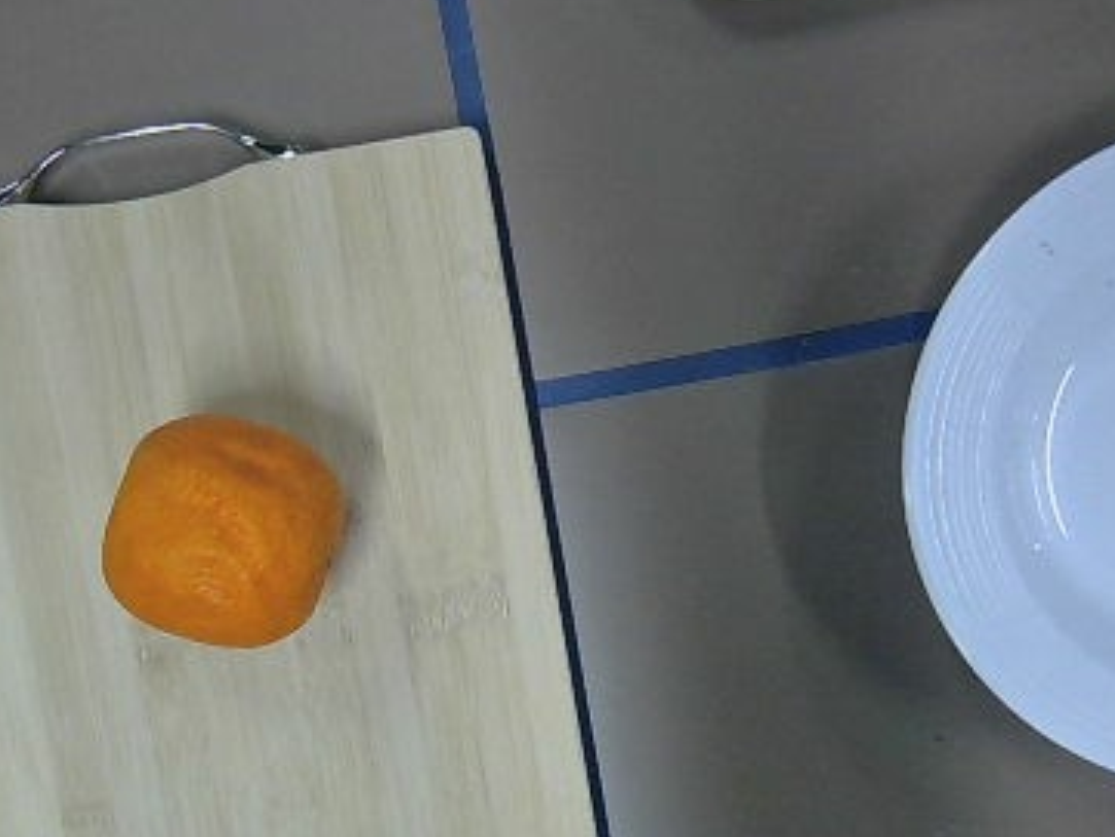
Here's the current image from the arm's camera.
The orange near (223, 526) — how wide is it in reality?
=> 2.7 inches, roughly.
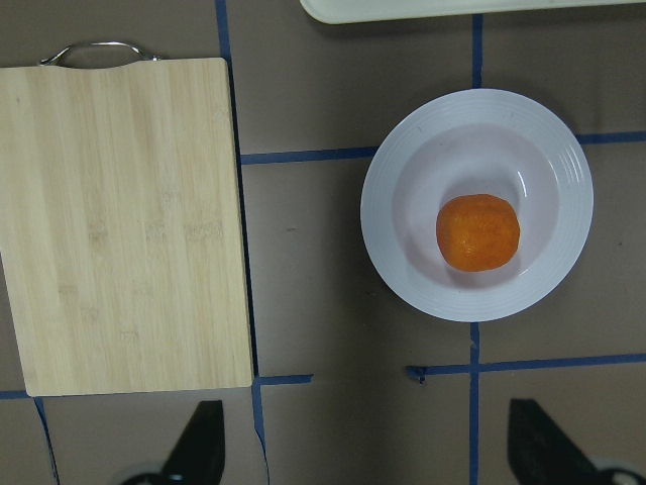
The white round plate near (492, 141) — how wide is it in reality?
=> 8.7 inches, roughly.
